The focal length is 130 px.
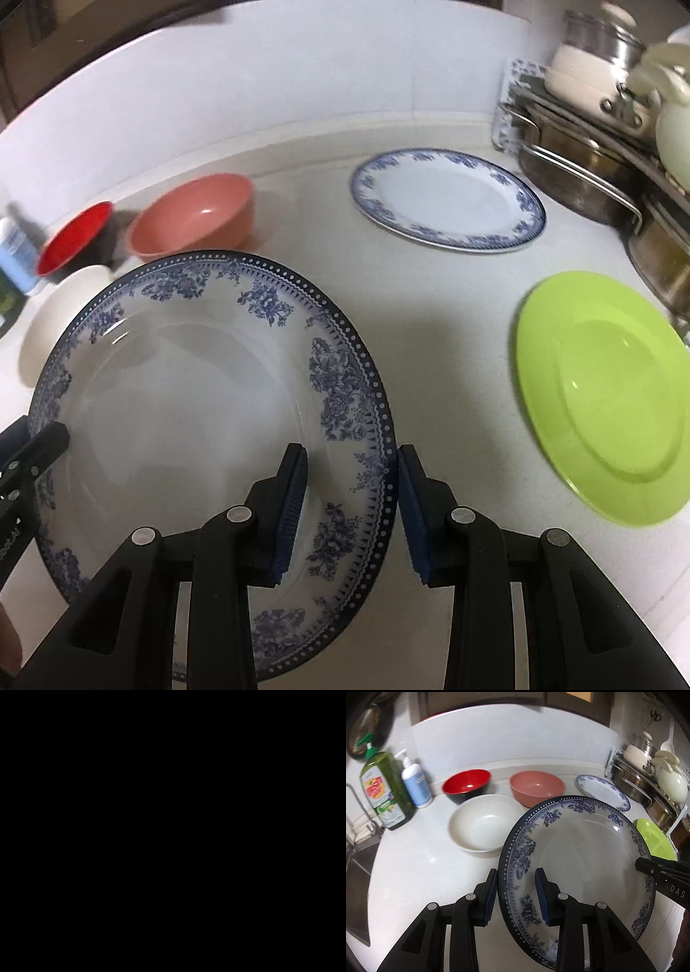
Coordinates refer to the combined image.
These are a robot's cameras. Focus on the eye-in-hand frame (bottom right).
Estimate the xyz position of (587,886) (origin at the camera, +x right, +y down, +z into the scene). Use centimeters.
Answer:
(8.1, 5.6, 12.9)

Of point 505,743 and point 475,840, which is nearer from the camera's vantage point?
point 475,840

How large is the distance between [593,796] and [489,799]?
0.29 m

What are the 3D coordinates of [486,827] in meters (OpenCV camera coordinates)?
(-0.058, -0.021, 0.248)

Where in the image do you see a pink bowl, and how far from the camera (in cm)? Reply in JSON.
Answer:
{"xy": [536, 788], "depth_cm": 31.5}

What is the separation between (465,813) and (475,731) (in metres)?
0.24

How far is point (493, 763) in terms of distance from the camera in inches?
13.43

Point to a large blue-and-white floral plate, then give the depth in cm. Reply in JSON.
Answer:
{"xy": [582, 855], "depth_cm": 14.8}

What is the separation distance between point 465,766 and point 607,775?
58.1cm

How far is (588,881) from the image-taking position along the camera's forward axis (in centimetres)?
13.3

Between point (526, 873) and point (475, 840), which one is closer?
point (526, 873)

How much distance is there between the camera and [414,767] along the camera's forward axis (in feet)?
0.71

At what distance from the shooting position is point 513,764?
355 millimetres

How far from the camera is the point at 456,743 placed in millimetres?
259

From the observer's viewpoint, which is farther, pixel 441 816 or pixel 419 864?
pixel 441 816

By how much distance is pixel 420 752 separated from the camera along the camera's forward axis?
23.0 cm

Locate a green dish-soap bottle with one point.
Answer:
[384,788]

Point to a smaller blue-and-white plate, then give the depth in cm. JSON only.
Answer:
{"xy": [601, 791], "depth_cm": 37.1}

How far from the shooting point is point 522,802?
0.27 meters

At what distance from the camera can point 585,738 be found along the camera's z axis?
1.066ft

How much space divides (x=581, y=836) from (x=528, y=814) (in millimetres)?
76

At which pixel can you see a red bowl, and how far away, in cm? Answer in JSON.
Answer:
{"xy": [465, 784], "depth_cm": 30.5}

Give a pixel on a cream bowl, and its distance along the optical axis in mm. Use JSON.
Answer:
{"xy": [483, 823], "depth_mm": 247}
